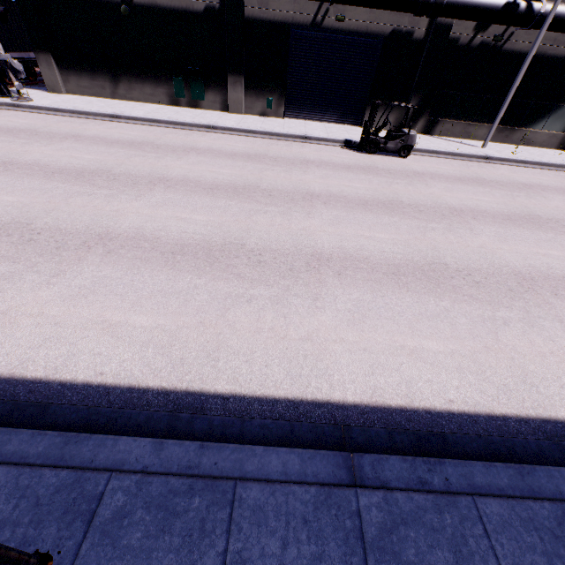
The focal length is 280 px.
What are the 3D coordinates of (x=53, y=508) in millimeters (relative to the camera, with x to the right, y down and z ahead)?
(-2116, 2083, 2609)

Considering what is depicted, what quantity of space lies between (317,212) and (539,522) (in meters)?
7.47

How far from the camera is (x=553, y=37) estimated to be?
15219 millimetres

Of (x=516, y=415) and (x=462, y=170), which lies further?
(x=462, y=170)

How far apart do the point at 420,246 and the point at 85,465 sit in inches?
311

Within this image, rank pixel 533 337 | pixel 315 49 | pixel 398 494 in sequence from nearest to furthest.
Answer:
pixel 398 494 < pixel 533 337 < pixel 315 49

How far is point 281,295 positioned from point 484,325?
395cm

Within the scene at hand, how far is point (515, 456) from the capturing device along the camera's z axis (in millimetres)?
3539

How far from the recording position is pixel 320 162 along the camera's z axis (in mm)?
12461

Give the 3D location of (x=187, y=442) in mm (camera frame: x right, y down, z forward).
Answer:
(-1046, 1766, 3113)

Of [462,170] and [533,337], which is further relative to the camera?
[462,170]

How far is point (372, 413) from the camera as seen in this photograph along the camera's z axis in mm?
3871

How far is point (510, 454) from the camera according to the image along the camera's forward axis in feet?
11.7

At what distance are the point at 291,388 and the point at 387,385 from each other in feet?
4.79

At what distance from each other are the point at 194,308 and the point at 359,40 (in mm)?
18553

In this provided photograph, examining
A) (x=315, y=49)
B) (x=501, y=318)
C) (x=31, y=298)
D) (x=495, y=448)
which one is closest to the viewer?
(x=495, y=448)

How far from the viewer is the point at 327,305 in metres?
5.46

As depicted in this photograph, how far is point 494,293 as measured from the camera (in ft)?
20.5

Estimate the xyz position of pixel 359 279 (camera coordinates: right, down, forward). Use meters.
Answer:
(1.69, -0.07, 6.18)

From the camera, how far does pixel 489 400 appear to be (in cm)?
420

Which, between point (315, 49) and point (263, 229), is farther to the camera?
point (315, 49)

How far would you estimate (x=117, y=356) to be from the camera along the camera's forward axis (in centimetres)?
418

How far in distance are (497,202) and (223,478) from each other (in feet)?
41.9
